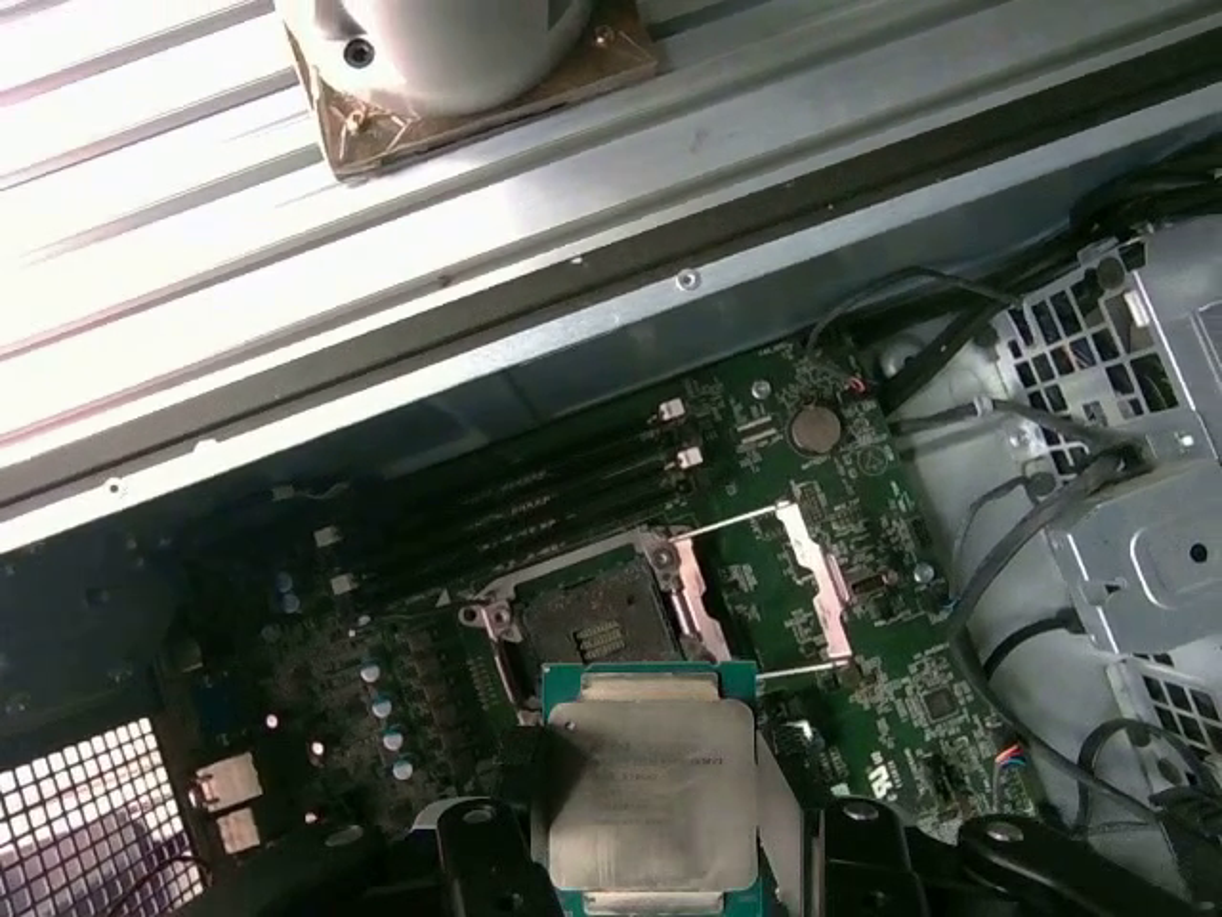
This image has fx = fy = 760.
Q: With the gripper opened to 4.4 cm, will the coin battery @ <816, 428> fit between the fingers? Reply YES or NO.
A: YES
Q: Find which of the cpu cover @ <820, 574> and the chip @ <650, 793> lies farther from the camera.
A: the cpu cover
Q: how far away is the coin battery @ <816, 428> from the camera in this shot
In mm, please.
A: 311 mm
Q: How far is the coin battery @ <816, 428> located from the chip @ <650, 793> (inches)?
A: 7.6 in
